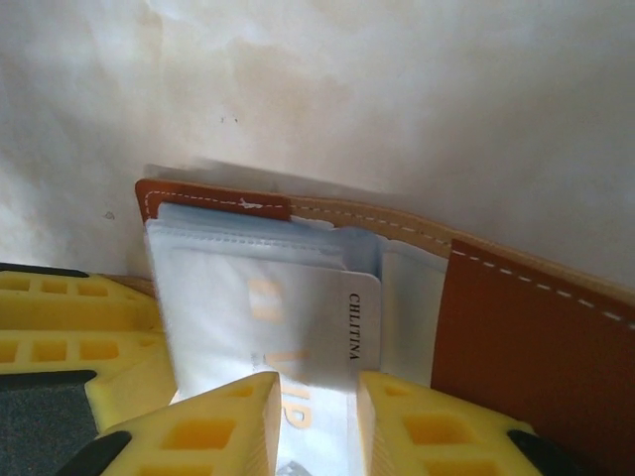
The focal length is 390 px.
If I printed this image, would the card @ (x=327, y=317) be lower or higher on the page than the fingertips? higher
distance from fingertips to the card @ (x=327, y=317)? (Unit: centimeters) 1.9 centimeters
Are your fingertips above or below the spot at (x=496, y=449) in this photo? above
